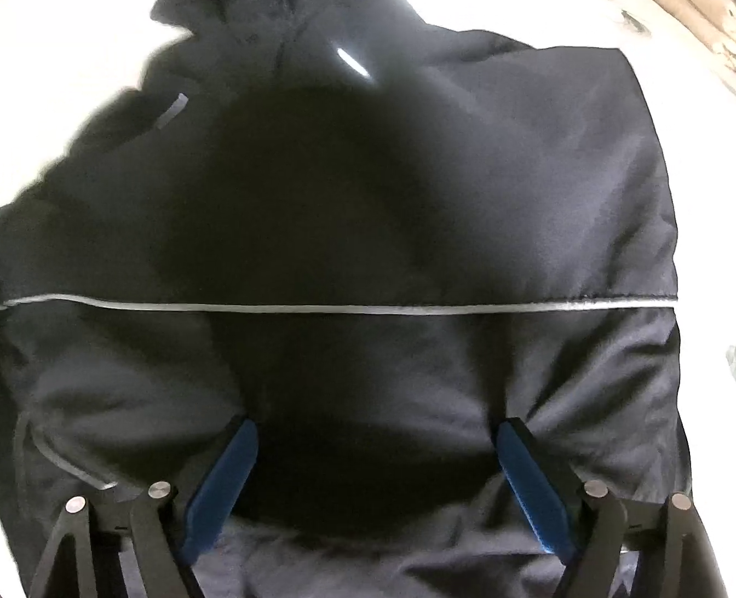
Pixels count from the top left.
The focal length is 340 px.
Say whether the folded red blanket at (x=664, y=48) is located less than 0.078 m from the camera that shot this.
I'd need a view that shows the folded red blanket, and this one doesn't.
